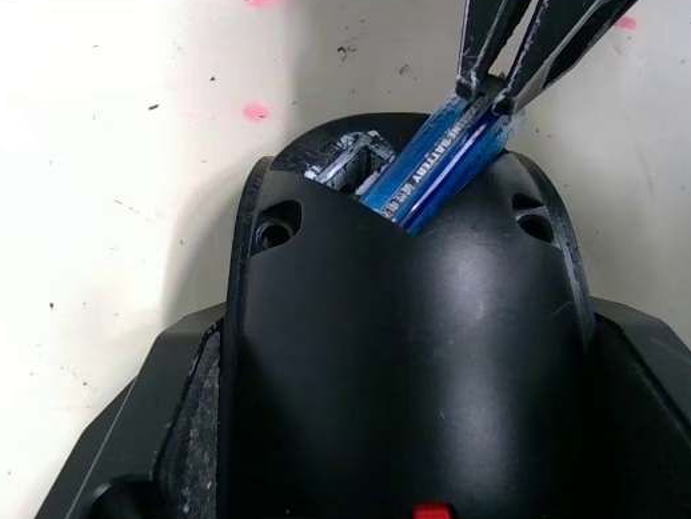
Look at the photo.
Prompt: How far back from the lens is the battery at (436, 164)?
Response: 3.5 inches from the camera.

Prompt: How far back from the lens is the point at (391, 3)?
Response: 5.5 inches from the camera.

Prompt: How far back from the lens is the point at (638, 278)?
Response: 4.4 inches from the camera.

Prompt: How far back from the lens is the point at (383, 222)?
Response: 3.4 inches from the camera.

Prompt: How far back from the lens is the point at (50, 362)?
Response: 3.9 inches from the camera.

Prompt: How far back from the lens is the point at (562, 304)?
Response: 3.3 inches from the camera.

